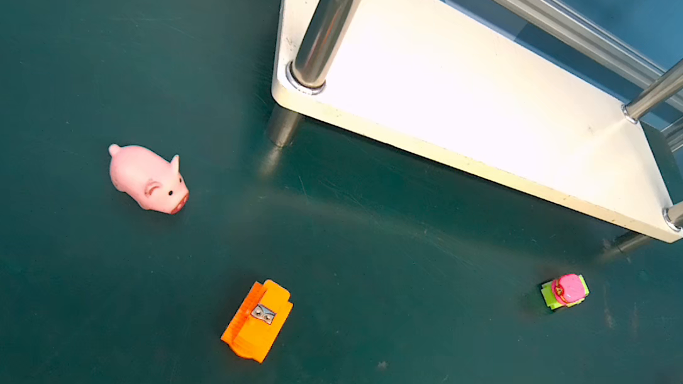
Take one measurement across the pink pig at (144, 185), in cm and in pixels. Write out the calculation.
True size ≈ 3.1 cm
Edge pixels: (140, 205), (153, 153)
Apparent size = √((153 - 140)² + (205 - 153)²) = 54 px
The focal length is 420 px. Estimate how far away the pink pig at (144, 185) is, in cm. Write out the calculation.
Depth = focal length · true size / apparent size = 420 · 3.1 / 54 = 24.1 cm
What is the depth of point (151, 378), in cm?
23.8
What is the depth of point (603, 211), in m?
0.446
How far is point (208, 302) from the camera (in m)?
0.270
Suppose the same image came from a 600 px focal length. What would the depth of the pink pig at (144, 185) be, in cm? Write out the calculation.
Depth = focal length · true size / apparent size = 600 · 3.1 / 54 = 34.4 cm
